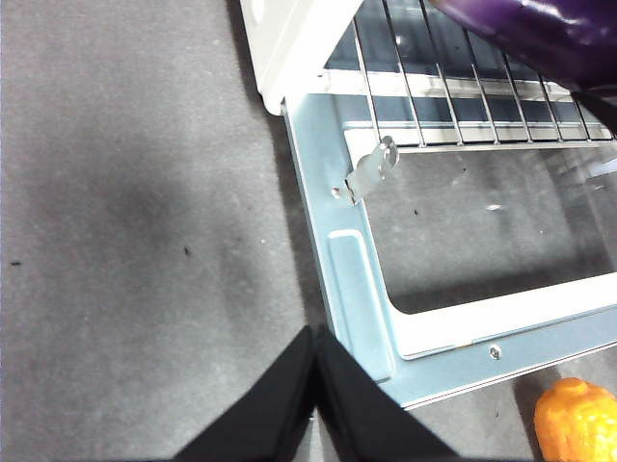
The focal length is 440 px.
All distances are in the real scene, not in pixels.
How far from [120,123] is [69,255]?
0.076 metres

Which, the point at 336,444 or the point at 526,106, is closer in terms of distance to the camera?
the point at 336,444

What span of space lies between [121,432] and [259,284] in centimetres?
9.2

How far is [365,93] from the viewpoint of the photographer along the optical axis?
0.253m

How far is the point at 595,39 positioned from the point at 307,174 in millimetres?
175

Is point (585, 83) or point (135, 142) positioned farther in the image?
point (585, 83)

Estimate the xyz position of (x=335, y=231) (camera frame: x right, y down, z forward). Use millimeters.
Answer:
(9, 0, 215)

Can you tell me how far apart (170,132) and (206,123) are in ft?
0.072

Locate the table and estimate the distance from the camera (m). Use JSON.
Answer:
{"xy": [126, 242], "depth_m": 0.219}

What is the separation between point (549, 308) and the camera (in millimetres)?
251

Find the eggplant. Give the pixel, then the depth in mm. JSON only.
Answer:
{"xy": [540, 29], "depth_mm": 234}

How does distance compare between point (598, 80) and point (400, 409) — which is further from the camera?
point (598, 80)

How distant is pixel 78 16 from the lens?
248 mm

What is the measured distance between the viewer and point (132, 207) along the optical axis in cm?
22.5

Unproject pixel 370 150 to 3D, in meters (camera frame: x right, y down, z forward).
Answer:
(0.031, -0.045, 0.244)

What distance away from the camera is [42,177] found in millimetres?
215

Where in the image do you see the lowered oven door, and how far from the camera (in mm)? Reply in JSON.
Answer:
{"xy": [357, 290], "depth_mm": 209}

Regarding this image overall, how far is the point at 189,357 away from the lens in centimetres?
21.2

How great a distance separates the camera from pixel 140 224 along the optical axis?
0.224 meters

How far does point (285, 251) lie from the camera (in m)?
0.248
